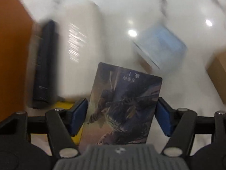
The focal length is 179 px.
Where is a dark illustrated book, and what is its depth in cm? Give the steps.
Pixel: (122, 113)
Endpoints: (88, 105), (152, 120)
Span in the image = √((152 - 88)² + (120 - 105)²) = 66 px
Actual span ≈ 4.7 cm
Depth = focal length · actual span / span in the image = 179 · 4.7 / 66 = 12.7 cm
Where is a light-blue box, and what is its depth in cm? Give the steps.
Pixel: (160, 46)
Endpoints: (143, 62), (177, 36)
Span in the image = √((177 - 143)² + (62 - 36)²) = 43 px
Actual span ≈ 5.0 cm
Depth = focal length · actual span / span in the image = 179 · 5.0 / 43 = 20.8 cm
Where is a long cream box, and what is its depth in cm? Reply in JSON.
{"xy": [83, 39], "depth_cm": 23.6}
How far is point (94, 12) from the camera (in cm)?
26.5
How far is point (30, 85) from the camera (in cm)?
22.9
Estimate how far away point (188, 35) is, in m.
0.250
